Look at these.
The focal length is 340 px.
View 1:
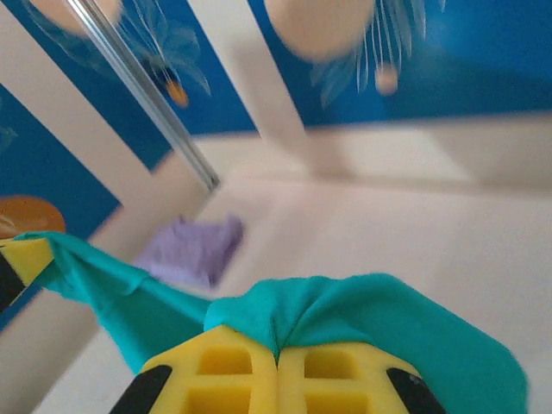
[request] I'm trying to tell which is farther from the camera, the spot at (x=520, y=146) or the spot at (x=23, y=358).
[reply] the spot at (x=23, y=358)
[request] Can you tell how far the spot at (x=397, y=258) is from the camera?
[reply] 547 mm
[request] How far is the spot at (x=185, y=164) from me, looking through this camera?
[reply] 962 mm
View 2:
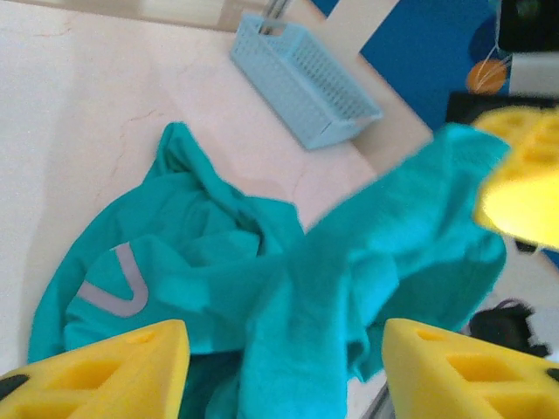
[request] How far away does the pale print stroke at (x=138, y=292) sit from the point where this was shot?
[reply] 255 mm
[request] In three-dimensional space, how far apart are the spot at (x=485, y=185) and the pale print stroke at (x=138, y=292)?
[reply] 233 mm
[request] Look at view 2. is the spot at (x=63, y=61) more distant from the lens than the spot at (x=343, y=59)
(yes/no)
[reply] no
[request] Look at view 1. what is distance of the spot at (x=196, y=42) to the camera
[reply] 658 mm
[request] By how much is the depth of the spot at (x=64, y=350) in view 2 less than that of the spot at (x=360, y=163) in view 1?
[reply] 419 mm
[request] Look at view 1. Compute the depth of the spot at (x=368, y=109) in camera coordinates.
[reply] 578 mm
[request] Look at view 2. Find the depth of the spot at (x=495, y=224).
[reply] 120 mm
